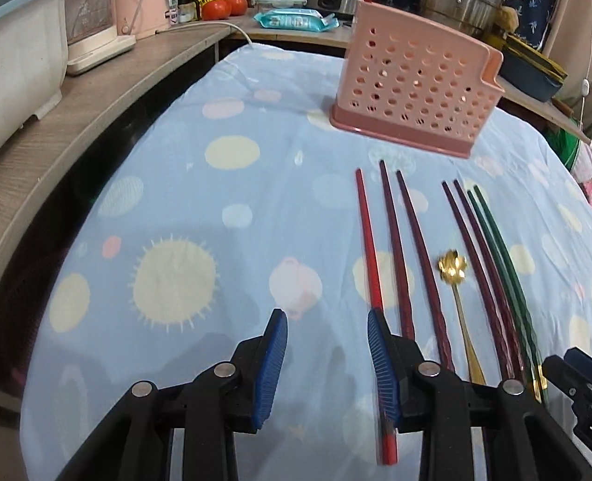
I want to know how far the point at (268, 442) is from the camera.
=> The depth is 5.0 inches.
Say the depth of the point at (435, 118).
=> I'd estimate 10.6 inches.
Find the depth of the point at (228, 87).
=> Looks like 13.4 inches.
Is the point at (116, 211) located more distant from the camera compared to the point at (349, 372)? (yes/no)
=> Yes.
From the camera's viewpoint, is the point at (361, 207) closer in than the point at (94, 323)? (yes/no)
=> No.
Let me check the distance from the point at (361, 207) to the point at (116, 211).
=> About 8.3 inches apart.
how far away is the point at (268, 442) from the point at (94, 323)
=> It's about 5.4 inches.
Tell me the distance between the point at (435, 118) and the point at (349, 372).
=> Roughly 10.7 inches.
